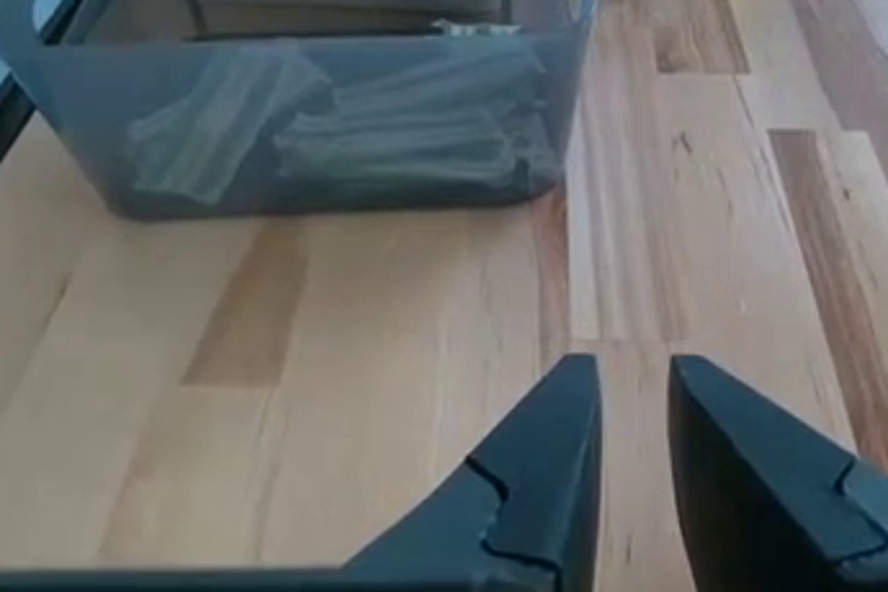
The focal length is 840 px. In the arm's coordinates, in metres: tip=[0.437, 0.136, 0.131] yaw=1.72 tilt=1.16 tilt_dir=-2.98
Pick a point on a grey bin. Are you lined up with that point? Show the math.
Grey bin: at (305, 63)
Going straight down, the gripper lands: below the image
Offset right in the image ~ -0.096 m
Offset up in the image ~ 0.169 m
Image right, in the arm's axes = (cos(yaw), sin(yaw)) = (cos(1.72), sin(1.72)) = (-0.149, 0.989)
Image up, in the arm's axes = (-sin(yaw), cos(yaw)) = (-0.989, -0.149)
Move = offset right * image right + offset up * image up = -0.096 * (-0.149, 0.989) + 0.169 * (-0.989, -0.149) = (-0.153, -0.120) m
Goal = tip + move = (0.437, 0.136) + (-0.153, -0.120) = (0.284, 0.016) m
Length of the move = sqrt((-0.153)**2 + (-0.120)**2) = 0.194 m
Lined up (within 0.02 m)? 0.194 >= 0.02, so no
